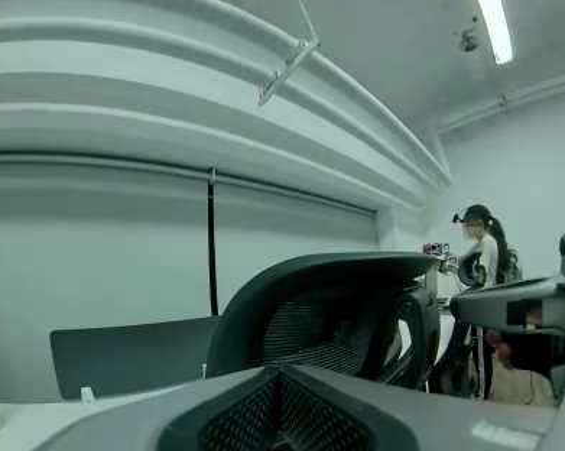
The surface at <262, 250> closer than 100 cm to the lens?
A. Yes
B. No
B.
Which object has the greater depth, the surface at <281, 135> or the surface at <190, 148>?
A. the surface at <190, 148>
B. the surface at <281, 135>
B.
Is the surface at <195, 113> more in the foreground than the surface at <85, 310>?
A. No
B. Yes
A.
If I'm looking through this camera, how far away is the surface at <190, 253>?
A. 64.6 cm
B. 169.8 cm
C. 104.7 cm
C.
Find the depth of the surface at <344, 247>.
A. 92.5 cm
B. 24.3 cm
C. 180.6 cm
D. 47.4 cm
C.
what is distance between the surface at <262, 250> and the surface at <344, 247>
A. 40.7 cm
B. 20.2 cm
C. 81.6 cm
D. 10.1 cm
C.
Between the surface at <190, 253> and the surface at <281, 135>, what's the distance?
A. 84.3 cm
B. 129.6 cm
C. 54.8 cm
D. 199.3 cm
A.
